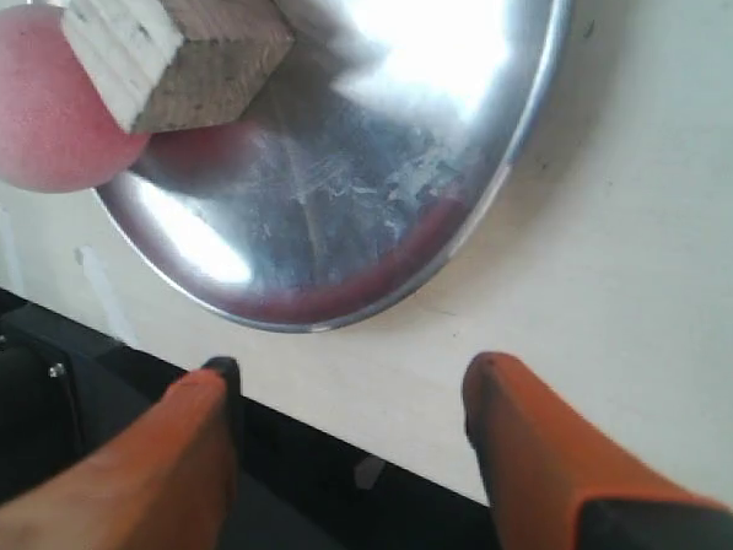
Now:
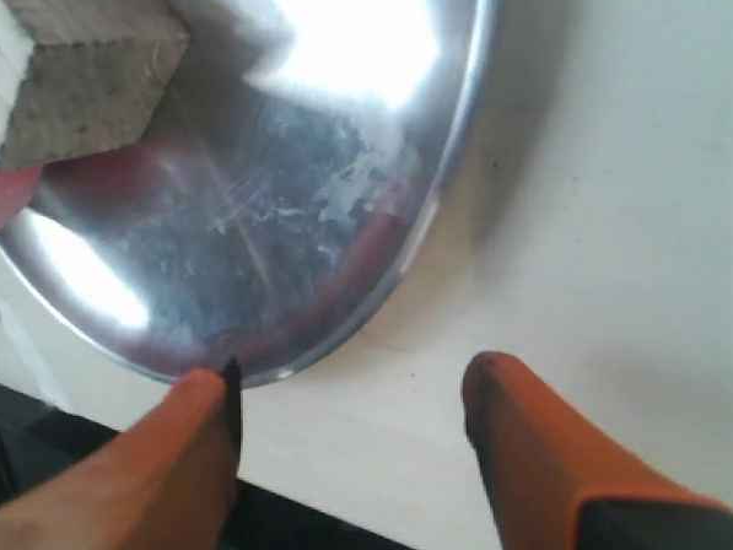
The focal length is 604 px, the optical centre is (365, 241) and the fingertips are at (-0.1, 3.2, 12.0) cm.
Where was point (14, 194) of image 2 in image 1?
[128, 154]
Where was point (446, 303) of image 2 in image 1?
[491, 277]
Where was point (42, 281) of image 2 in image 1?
[135, 230]
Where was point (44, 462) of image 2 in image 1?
[109, 388]
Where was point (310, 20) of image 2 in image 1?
[399, 37]
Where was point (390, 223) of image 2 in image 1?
[452, 206]
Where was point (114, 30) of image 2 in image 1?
[240, 31]
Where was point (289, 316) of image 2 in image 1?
[354, 276]
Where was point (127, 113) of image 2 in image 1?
[233, 97]
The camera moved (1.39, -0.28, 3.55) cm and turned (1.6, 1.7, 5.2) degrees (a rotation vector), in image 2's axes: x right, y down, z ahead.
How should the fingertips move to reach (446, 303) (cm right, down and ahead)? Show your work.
Match in image 1: (491, 277)
Lens distortion: small
Without the rotation = (491, 277) rotated by (-1.6, -1.7, -5.2) degrees = (476, 283)
Disparity in x = 476 - 446 = 30 px
Pixels from centre = 476 - 365 = 111 px
Depth = (focal length · move right - pixels from centre · move ahead) / disparity = (604 · 1.39 - 111 · 3.55) / 30 = (839.56 - 394.05) / 30 = 445.51 / 30 = 14.9 cm
Right of the camera = (x - centre x) · depth / focal length = (446 - 365) · 14.9 / 604 = 2.0 cm
Down from the camera = (y - centre y) · depth / focal length = (303 - 241) · 14.9 / 604 = 1.5 cm
Offset = (right, down, depth) - fingertips = (2.0, 1.5, 14.9) - (-0.1, 3.2, 12.0) = (2.1, -1.7, 2.9) cm
Would closing now pinch that exact spot? no
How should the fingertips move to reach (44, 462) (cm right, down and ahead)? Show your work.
Match in image 1: (109, 388)
Lens distortion: small
Without the rotation = (109, 388) rotated by (-1.6, -1.7, -5.2) degrees = (101, 432)
Disparity in x = 101 - 44 = 57 px
Pixels from centre = 101 - 365 = -264 px
Depth = (focal length · move right - pixels from centre · move ahead) / disparity = (604 · 1.39 - (-264) · 3.55) / 57 = (839.56 - (-937.2)) / 57 = 1776.76 / 57 = 31.2 cm
Right of the camera ≈ -16.4 cm
Down from the camera ≈ 11.3 cm
Offset = (right, down, depth) - fingertips = (-16.4, 11.3, 31.2) - (-0.1, 3.2, 12.0) = (-16.3, 8.1, 19.2) cm
Would closing now pinch that exact spot? no
